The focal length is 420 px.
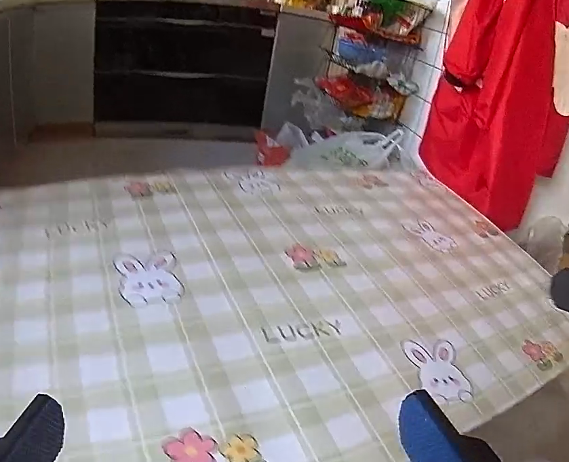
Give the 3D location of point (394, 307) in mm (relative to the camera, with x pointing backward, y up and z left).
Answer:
(-506, -93, -139)

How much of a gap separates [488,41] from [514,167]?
0.333m

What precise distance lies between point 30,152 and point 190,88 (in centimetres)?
88.4

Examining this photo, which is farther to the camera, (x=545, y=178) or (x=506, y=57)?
(x=545, y=178)

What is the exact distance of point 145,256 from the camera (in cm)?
49.4

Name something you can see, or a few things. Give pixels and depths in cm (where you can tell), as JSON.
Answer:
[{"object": "table", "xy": [163, 367], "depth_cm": 35.9}, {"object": "red apron", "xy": [502, 62], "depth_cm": 85.7}, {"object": "wire rack", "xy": [367, 54]}]

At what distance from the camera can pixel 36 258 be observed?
17.70 inches

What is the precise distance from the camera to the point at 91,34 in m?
1.754

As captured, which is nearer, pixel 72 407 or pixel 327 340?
pixel 72 407

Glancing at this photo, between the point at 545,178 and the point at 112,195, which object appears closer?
the point at 112,195

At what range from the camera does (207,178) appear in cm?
71.5

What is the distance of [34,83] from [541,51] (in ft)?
7.028

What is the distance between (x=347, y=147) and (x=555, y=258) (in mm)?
855

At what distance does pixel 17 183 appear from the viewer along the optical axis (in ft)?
4.851

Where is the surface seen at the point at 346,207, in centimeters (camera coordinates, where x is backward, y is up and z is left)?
(-72.0, 4.1, -10.8)

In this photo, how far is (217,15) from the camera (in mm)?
1896

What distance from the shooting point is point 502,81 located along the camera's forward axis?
86.6cm

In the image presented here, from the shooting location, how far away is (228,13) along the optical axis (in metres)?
1.908
